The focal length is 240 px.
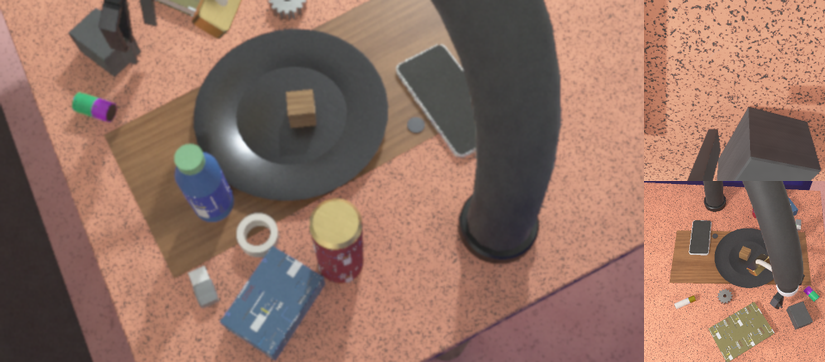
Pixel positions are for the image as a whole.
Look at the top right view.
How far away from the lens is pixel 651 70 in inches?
6.37

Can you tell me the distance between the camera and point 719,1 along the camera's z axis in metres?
0.129

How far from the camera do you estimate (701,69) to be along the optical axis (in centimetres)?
16.1

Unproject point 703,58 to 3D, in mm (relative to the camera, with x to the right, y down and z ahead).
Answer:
(-19, -20, 155)

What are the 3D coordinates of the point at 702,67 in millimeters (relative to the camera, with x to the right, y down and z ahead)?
(-21, -15, 160)

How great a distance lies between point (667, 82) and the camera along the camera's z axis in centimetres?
16.8

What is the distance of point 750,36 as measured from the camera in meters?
0.143

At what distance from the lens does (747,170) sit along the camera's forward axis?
15.9 cm

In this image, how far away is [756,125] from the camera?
0.561ft

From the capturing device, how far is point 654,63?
158 mm

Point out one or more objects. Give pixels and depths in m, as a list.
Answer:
- block (765,164): 0.155 m
